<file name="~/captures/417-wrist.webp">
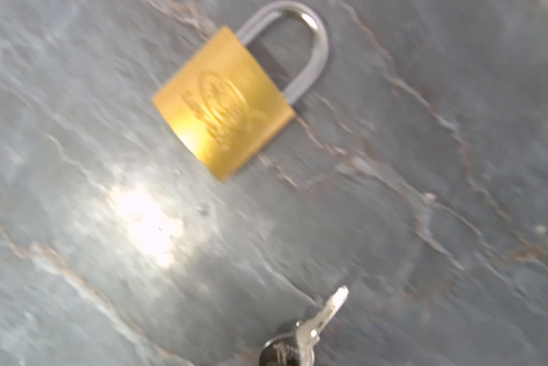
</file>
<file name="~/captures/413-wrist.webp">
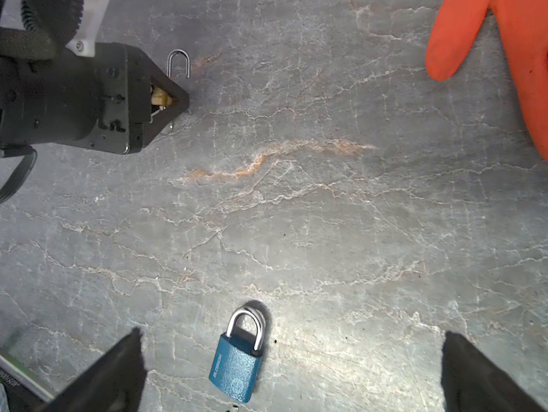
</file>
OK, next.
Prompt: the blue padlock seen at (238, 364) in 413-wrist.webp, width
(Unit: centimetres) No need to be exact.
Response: I'd say 4 centimetres.

